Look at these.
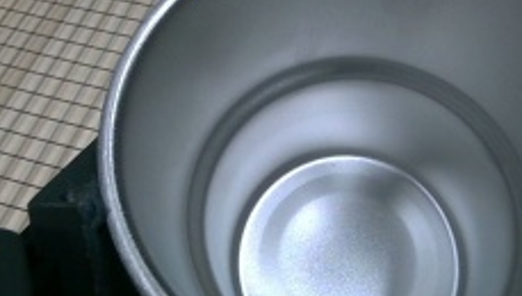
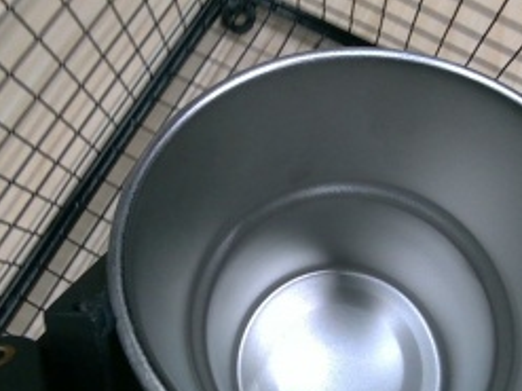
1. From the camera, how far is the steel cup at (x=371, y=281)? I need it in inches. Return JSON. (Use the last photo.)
{"answer_in": 4.7}
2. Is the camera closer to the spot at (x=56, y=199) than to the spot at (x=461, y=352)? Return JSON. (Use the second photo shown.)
{"answer": false}
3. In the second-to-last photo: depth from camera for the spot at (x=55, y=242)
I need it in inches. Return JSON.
{"answer_in": 2.8}
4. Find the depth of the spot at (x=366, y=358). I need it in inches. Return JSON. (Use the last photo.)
{"answer_in": 4.3}
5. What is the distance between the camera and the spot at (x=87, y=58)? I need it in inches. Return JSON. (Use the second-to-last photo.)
{"answer_in": 12.8}
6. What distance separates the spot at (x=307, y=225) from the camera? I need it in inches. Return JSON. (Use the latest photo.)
{"answer_in": 4.4}
